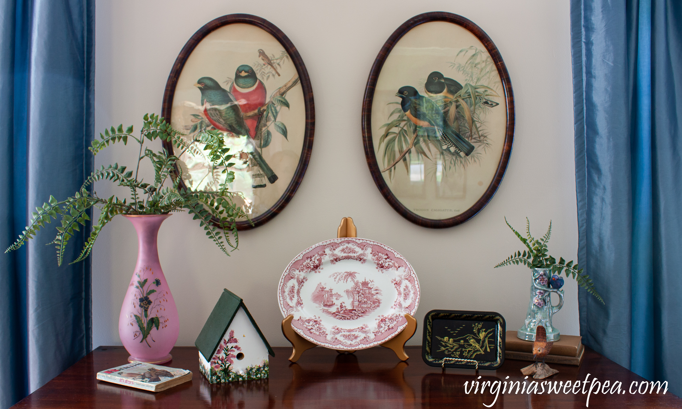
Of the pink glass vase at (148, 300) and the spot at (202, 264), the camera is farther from the spot at (202, 264).
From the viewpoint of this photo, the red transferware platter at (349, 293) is 98.4 cm away.
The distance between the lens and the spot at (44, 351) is 95.3 cm.
